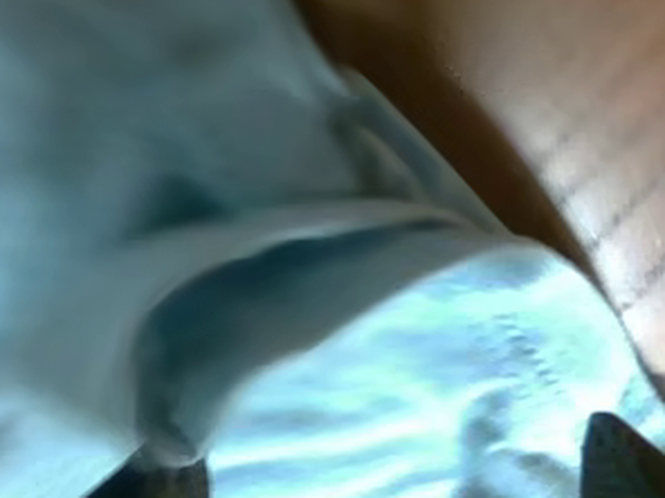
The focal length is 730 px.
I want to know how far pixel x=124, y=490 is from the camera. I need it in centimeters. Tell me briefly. It's 7.6 centimeters away.
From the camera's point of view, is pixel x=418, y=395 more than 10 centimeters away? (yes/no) yes
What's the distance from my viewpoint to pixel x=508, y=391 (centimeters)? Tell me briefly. Roughly 14.2 centimeters.
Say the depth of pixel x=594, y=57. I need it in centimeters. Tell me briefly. I'd say 11.2 centimeters.
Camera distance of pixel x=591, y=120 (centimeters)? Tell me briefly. That's 11.8 centimeters.
